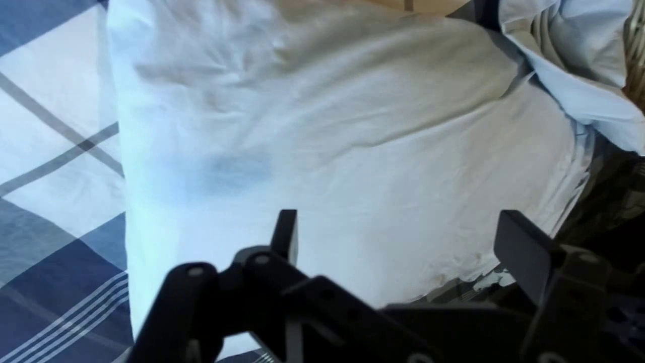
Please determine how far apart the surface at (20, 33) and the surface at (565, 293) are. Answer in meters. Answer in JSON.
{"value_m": 0.297}
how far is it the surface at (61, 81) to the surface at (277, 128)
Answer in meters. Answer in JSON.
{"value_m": 0.147}
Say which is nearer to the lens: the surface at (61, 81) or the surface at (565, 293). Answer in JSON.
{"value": "surface at (565, 293)"}
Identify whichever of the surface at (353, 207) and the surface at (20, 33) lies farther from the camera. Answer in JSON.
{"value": "surface at (353, 207)"}
